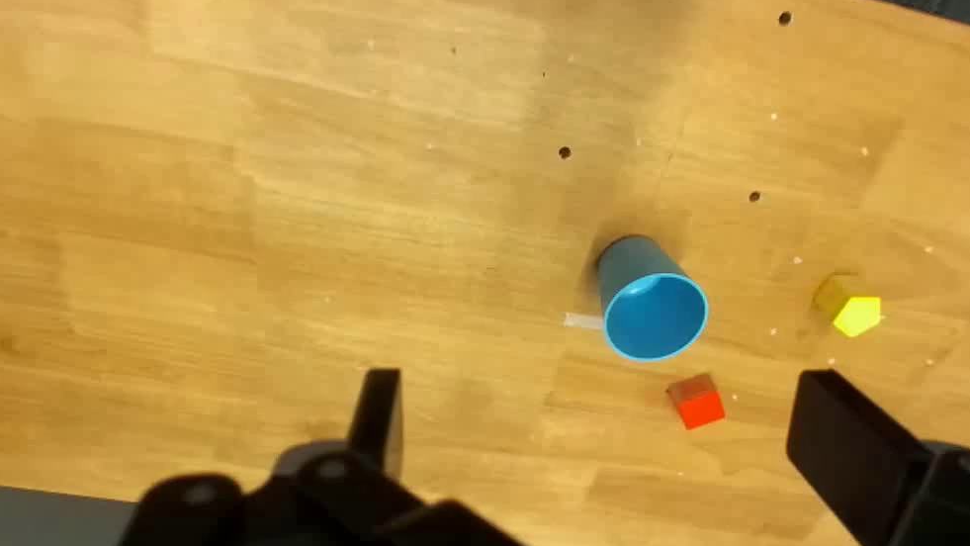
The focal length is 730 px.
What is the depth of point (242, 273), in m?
0.619
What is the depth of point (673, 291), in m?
0.602
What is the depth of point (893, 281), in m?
0.634
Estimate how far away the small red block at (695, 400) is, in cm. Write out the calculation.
Actual span ≈ 4.7 cm
Edge pixels: (688, 378), (705, 425)
Span in pixels = √((705 - 688)² + (425 - 378)²) = 50 px
Distance from the camera = focal length × actual span / span in pixels = 730 × 4.7 / 50 = 68.6 cm
